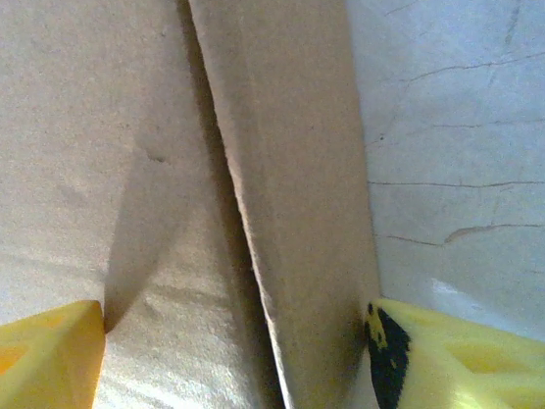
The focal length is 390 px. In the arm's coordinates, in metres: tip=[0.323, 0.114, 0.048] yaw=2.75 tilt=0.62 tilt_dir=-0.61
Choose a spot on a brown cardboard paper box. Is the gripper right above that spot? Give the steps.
Brown cardboard paper box: pixel (94, 71)
Where the gripper would land: (234, 320)
Gap right in the picture ≈ -0.029 m
Gap up in the picture ≈ 0.057 m
Picture right, in the arm's axes = (cos(yaw), sin(yaw)) = (cos(2.75), sin(2.75)) = (-0.924, 0.382)
Picture up, in the arm's axes = (-sin(yaw), cos(yaw)) = (-0.382, -0.924)
Move = gap right × picture right + gap up × picture up = -0.029 × (-0.924, 0.382) + 0.057 × (-0.382, -0.924) = (0.005, -0.064) m
Goal = tip + move = (0.323, 0.114) + (0.005, -0.064) = (0.328, 0.050) m
Length of the move = √(0.005² + (-0.064)²) = 0.064 m
Lined up (within 0.02 m)? 0.064 ≥ 0.02, so no
